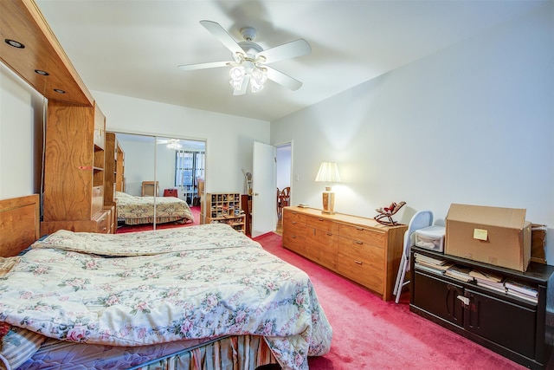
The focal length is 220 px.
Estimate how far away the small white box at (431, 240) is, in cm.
202.0
